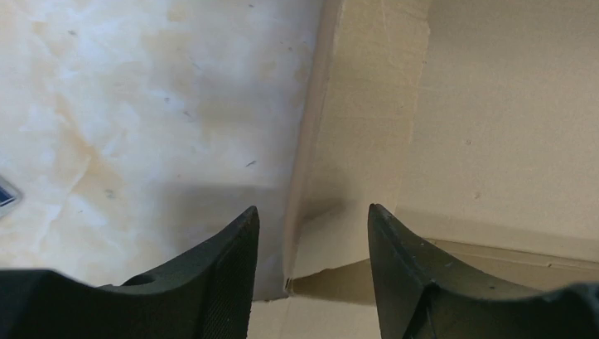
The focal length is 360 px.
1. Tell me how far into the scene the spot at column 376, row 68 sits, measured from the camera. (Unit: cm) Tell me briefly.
The depth is 14.7 centimeters.
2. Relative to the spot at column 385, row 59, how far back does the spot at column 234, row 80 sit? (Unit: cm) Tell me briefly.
Close to 4.6 centimeters.
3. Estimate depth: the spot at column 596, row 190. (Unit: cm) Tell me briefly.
21.9 centimeters or so.
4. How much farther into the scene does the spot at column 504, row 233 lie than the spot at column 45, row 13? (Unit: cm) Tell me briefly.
The gap is 4.6 centimeters.
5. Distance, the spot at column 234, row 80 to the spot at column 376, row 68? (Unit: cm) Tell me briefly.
Straight line: 8.2 centimeters.
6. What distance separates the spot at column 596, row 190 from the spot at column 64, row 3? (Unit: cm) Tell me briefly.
My estimate is 32.4 centimeters.
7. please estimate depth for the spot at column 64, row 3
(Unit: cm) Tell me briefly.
Roughly 18.0 centimeters from the viewpoint.
